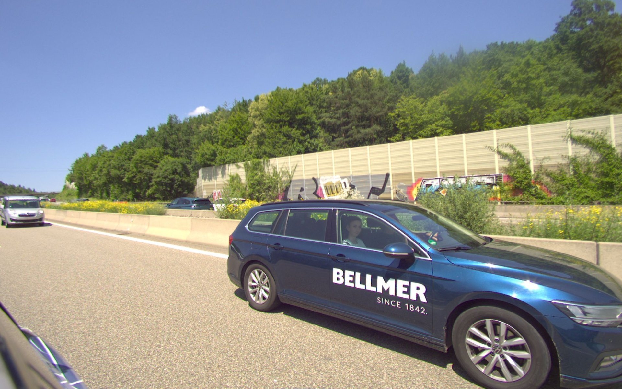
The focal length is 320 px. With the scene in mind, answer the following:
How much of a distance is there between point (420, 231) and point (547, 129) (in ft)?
71.0

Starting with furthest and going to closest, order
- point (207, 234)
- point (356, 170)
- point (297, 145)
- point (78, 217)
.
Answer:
point (297, 145)
point (356, 170)
point (78, 217)
point (207, 234)

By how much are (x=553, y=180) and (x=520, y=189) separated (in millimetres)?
1854

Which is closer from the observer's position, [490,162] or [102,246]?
[102,246]

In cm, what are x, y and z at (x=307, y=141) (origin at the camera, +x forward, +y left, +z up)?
(4080, -14, 638)

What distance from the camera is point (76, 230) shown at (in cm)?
1677

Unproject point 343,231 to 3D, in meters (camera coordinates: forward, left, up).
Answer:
(4.93, -0.57, -0.57)

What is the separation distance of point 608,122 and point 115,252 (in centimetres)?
2528

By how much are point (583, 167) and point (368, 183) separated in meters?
14.8

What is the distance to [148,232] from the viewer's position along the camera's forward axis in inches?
515

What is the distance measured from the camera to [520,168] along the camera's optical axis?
21.4m

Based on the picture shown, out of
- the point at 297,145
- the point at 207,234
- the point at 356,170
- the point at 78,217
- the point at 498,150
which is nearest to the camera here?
the point at 207,234

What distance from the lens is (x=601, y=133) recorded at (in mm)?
18831

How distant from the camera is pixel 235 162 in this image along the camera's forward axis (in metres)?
42.6

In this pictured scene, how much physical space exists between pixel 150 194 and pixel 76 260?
68.2 meters

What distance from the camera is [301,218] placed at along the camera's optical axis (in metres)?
4.38

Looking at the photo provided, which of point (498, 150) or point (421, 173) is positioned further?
point (421, 173)

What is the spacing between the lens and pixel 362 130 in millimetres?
50252

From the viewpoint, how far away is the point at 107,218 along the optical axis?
55.6 ft

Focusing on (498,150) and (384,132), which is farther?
(384,132)

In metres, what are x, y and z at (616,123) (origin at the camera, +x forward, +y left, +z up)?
(18.39, -17.66, 3.88)

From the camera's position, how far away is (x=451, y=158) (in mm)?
24413

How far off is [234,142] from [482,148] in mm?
32949
